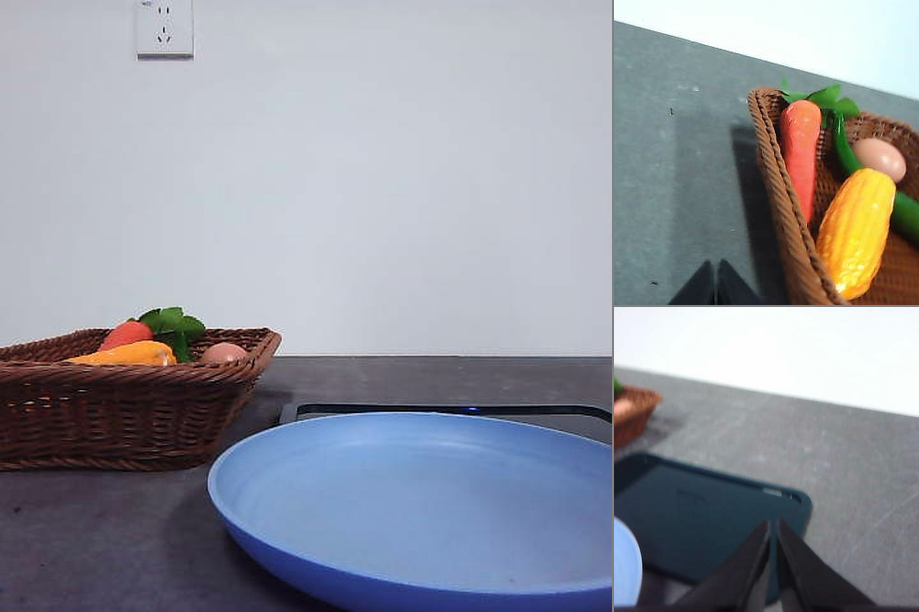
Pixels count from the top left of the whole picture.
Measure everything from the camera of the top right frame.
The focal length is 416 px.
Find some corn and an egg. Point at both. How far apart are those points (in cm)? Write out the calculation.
Corn: at (857, 229), depth ~ 28.4 cm
Egg: at (879, 159), depth ~ 41.6 cm
Gap across the image ~ 8.4 cm
Depth gap = 41.6 - 28.4 = 13.2 cm
Straight-line distance = sqrt(gap across the image**2 + depth gap**2) = sqrt(8.4**2 + 13.2**2) = 15.6 cm
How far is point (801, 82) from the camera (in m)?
0.704
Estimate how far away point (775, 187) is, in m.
0.288
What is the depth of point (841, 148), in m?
0.421
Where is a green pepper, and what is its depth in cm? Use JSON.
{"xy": [916, 219], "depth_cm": 34.9}
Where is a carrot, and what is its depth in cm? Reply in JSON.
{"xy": [801, 148], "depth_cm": 37.0}
